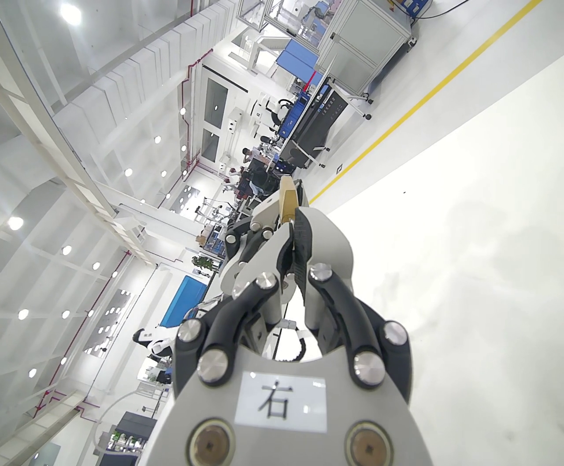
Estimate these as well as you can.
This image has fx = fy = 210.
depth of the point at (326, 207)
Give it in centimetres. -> 295.2
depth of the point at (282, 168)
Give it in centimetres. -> 505.0
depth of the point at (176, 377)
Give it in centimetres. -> 7.1
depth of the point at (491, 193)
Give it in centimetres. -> 25.6
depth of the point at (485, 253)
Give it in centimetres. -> 23.5
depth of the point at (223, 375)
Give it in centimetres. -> 6.6
